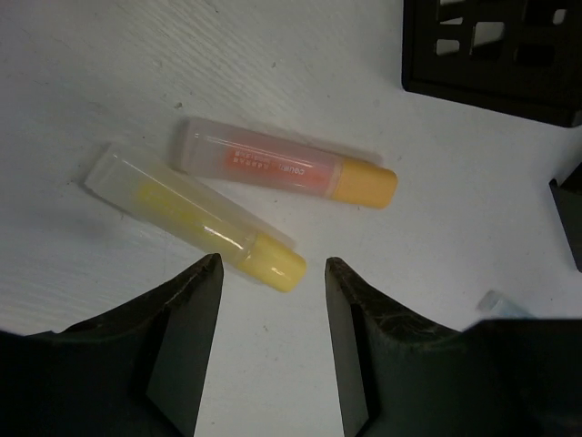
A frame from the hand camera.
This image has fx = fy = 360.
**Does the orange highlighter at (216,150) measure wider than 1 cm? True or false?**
true

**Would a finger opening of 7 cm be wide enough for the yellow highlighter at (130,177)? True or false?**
true

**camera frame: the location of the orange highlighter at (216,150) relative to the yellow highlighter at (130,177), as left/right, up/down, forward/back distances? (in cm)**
right by 4 cm; up by 1 cm; forward by 0 cm

